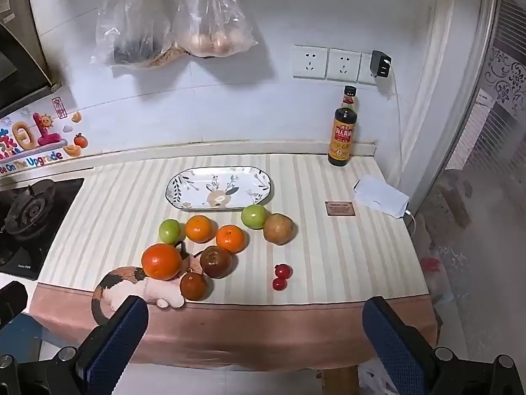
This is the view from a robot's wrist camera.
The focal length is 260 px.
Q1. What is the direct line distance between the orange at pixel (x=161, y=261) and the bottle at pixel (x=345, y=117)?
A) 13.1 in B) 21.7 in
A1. B)

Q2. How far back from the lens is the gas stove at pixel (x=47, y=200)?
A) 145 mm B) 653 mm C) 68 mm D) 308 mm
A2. B)

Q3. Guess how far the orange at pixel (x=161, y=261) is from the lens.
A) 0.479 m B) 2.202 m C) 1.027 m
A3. A)

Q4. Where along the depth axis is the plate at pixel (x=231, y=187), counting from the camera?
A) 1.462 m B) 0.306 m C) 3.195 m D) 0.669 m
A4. D)

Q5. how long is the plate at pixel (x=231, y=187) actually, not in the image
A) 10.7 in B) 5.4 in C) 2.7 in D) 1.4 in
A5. A)

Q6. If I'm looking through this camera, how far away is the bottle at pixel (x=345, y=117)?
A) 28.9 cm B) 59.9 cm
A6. B)

